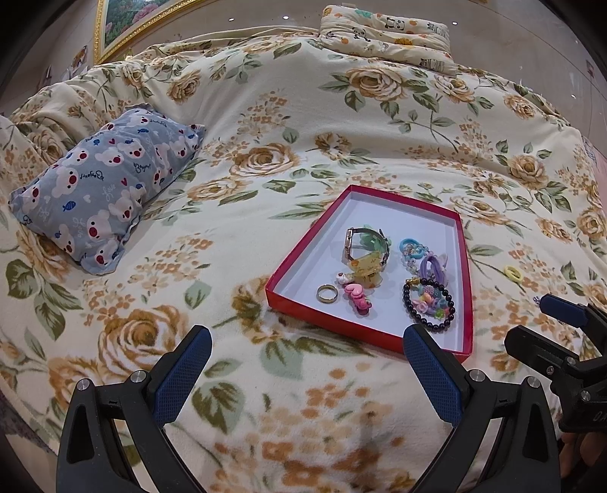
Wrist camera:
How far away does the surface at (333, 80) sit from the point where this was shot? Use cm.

51.0 centimetres

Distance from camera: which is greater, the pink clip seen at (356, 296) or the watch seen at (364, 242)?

The watch

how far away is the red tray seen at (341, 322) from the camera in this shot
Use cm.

20.6 centimetres

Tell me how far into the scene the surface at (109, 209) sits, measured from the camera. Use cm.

34.9 centimetres

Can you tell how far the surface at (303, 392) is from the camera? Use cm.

16.7 centimetres

